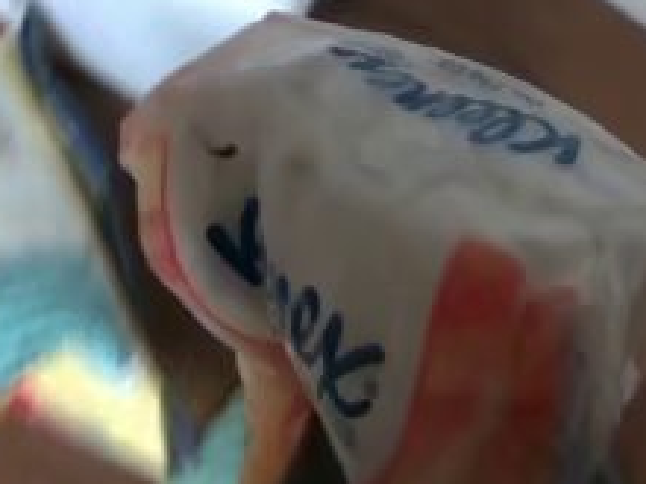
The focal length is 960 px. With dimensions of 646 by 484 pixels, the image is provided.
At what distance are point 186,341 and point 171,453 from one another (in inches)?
2.47

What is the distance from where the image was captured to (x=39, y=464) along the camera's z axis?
26.4 centimetres

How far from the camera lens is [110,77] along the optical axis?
294 mm

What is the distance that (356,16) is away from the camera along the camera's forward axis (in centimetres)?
33.7

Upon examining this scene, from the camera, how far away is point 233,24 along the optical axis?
257mm

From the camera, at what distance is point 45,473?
264mm

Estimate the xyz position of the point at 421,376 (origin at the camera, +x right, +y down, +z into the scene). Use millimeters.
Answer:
(7, 10, 70)

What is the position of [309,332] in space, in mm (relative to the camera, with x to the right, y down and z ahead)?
(-1, 7, 79)

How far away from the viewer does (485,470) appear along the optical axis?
0.224ft

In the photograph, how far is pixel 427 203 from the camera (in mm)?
74

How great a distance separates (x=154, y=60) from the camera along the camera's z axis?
0.279 meters

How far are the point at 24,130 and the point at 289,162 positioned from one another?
6.98 inches

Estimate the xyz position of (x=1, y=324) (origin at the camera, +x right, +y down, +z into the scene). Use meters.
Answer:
(-0.063, 0.015, 0.200)

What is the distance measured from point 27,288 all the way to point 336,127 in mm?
137

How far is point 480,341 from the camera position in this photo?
67mm
